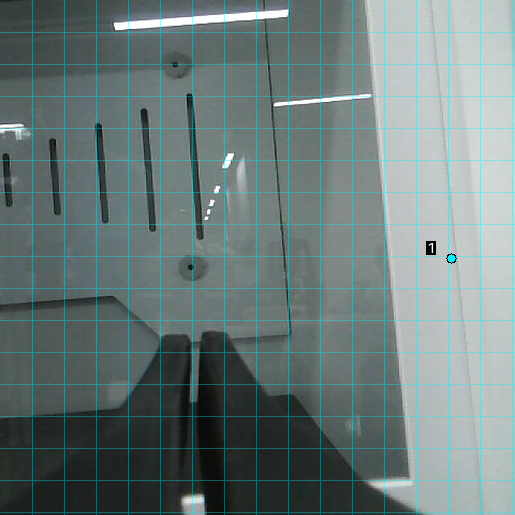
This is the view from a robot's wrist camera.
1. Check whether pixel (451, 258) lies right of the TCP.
Yes
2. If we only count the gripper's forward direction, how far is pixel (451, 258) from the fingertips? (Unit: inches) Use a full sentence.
Along the tool axis, pixel (451, 258) sits beyond the tool tip by 7.5 inches.
